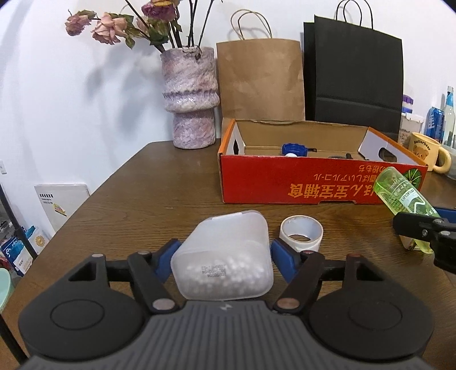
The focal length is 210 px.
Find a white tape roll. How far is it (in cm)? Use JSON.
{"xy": [306, 226], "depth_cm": 21.6}
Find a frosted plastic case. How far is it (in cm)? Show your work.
Position in the image: (224, 261)
Edges: (170, 263), (269, 251)
Size in the image = √((269 - 170)² + (263 - 251)²) = 100 px
Actual size ≈ 5.7 cm
Distance from the camera = focal length · actual size / size in the image = 210 · 5.7 / 100 = 12.0 cm
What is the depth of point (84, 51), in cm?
46.1
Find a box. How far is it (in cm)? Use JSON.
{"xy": [255, 174], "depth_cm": 25.8}
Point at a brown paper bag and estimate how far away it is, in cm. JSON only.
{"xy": [260, 72], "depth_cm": 43.7}
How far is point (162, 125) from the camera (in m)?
0.586
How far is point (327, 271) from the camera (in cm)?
8.8
